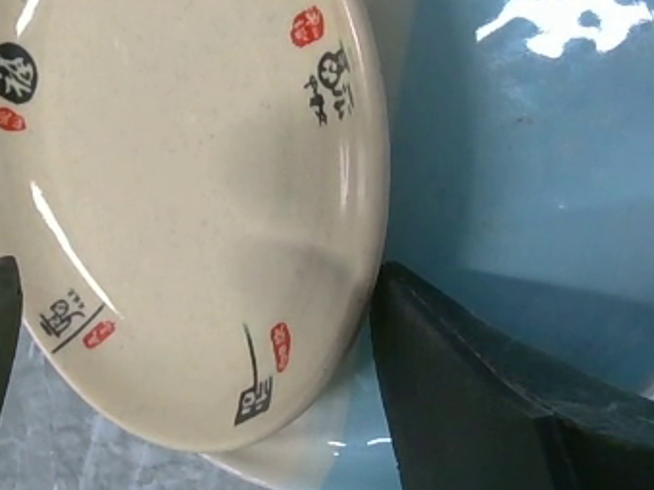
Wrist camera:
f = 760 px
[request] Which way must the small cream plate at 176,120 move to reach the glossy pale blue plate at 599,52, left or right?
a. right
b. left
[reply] a
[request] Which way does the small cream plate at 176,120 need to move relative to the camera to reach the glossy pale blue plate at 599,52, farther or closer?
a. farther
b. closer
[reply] b
